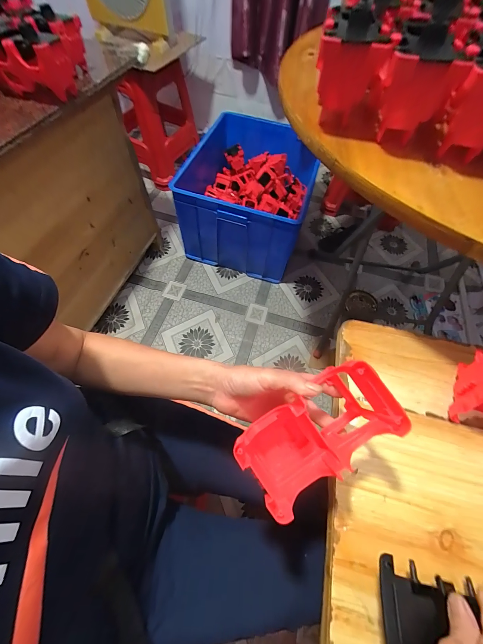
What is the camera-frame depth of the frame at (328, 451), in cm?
26.1
